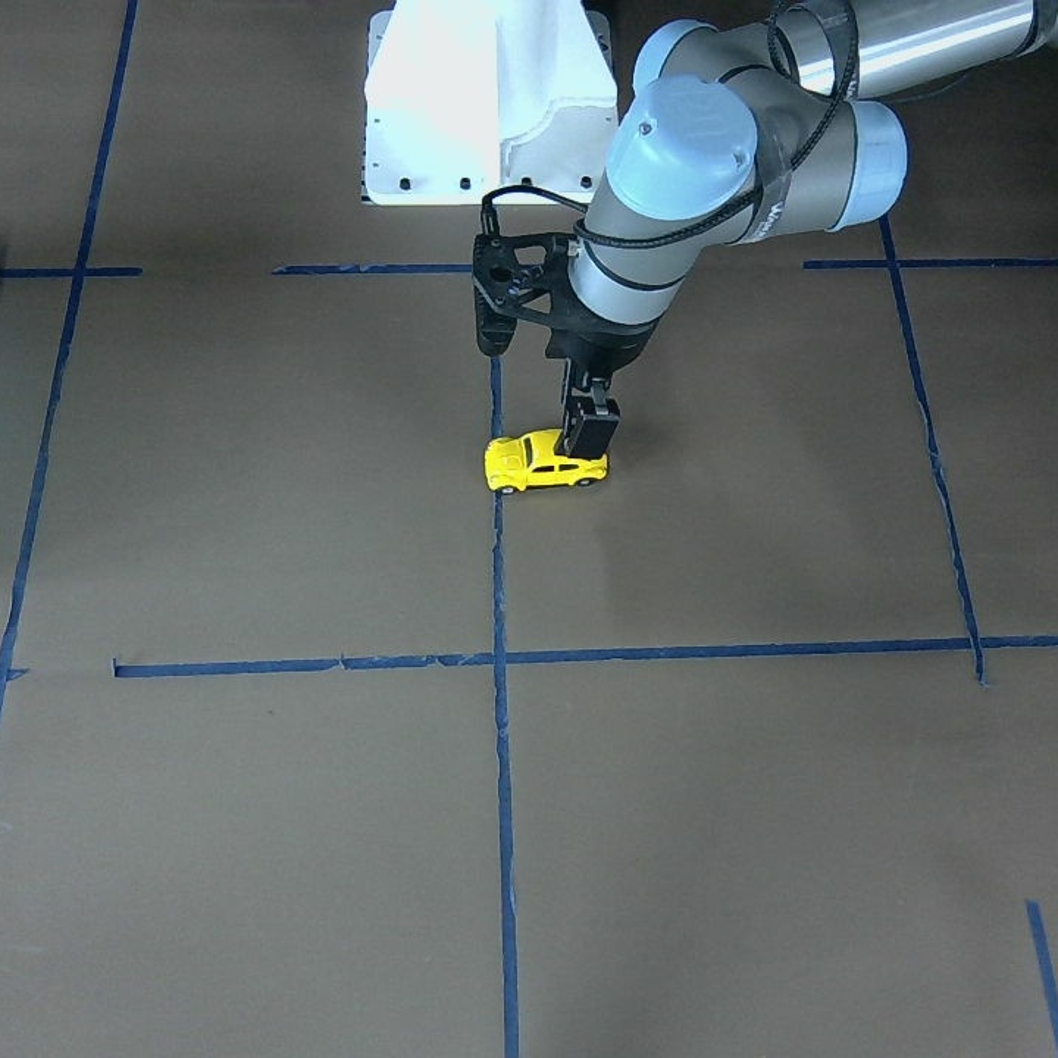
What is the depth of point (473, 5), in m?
0.900
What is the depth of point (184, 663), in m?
0.818
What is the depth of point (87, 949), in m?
0.730
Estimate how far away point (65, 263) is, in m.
0.973
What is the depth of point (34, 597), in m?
0.840
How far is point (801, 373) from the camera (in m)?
0.966
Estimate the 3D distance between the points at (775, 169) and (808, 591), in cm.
39.2
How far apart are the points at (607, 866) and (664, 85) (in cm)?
54.4
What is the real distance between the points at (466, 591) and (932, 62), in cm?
54.0
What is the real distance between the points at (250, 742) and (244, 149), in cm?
61.7
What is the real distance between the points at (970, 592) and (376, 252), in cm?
64.4
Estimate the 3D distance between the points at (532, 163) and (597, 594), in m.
0.463
